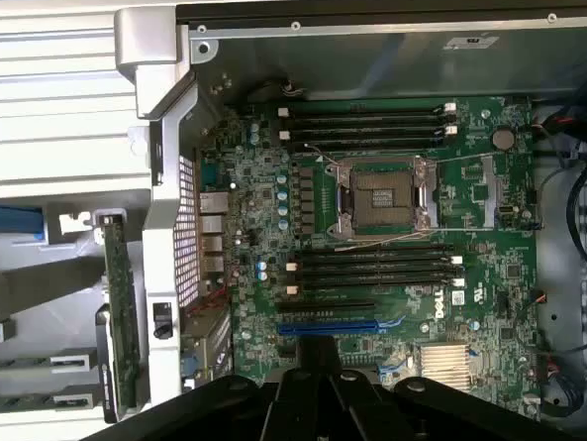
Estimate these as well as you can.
I'd like to know the distance between pixel x=107, y=204 and pixel x=363, y=112.
(A) 127 mm (B) 256 mm
B
Tell me the distance between pixel x=332, y=53 and pixel x=43, y=355.
(A) 377 mm (B) 252 mm
A
What's the z-distance of pixel x=359, y=126 from the camera?
(A) 219 mm (B) 357 mm (C) 134 mm
B
What's the depth to pixel x=107, y=204?
(A) 369 mm (B) 649 mm
A
Pixel x=43, y=355: more than 200 mm from the lens or not?
(A) No (B) Yes
B
Tell me how far into the scene pixel x=363, y=112 sits, measured from the camera.
(A) 356 mm (B) 172 mm
A
